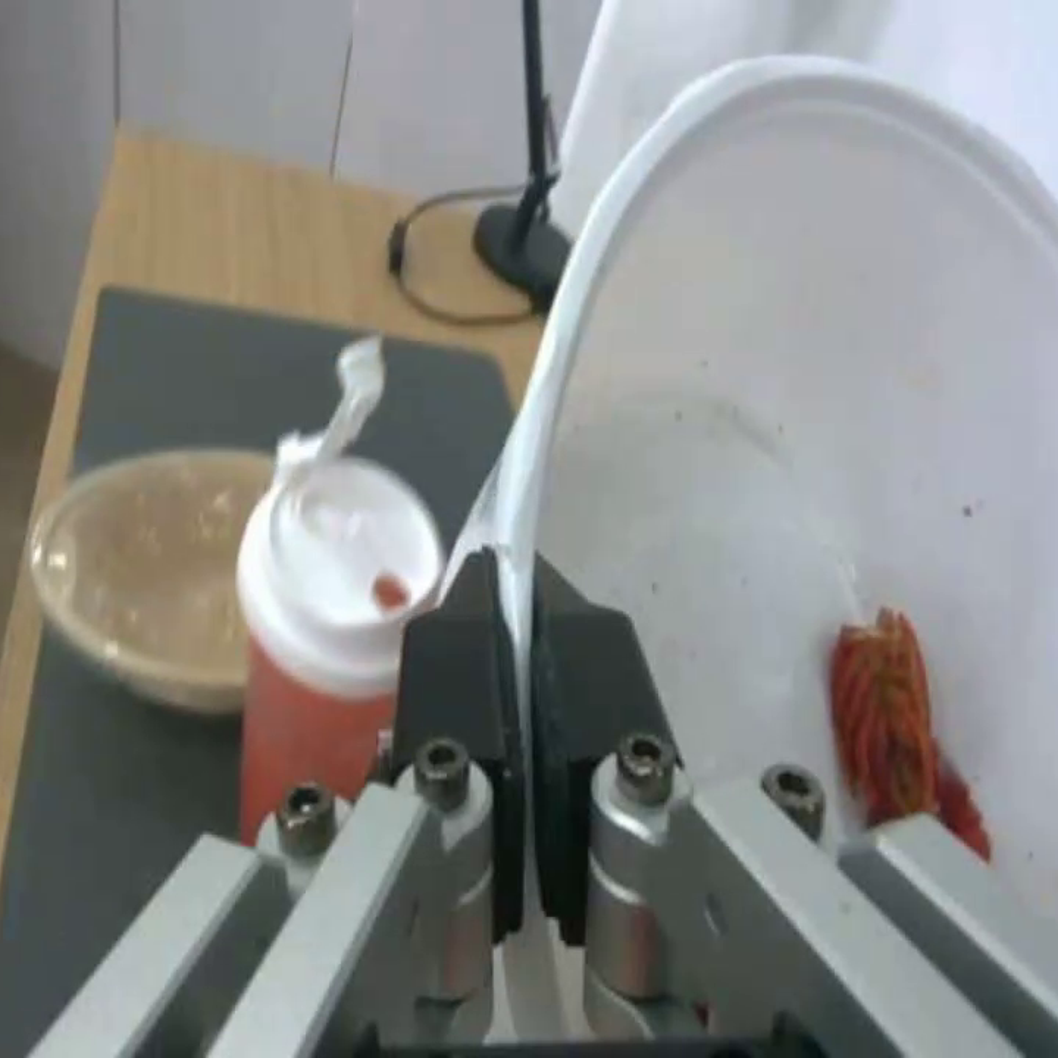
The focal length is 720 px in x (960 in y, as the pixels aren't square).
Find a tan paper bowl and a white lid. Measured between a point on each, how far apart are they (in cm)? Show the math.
Tan paper bowl: pixel (135, 545), depth: about 45.4 cm
White lid: pixel (337, 526), depth: about 30.1 cm
Gap across the image: about 15.3 cm
Depth gap = 45.4 - 30.1 = 15.3 cm
Straight-line distance = sqrt(gap across the image^2 + depth gap^2) = sqrt(15.3^2 + 15.3^2) = 21.6 cm
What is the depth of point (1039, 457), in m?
0.207
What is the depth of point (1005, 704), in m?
0.214
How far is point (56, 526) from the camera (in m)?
0.413
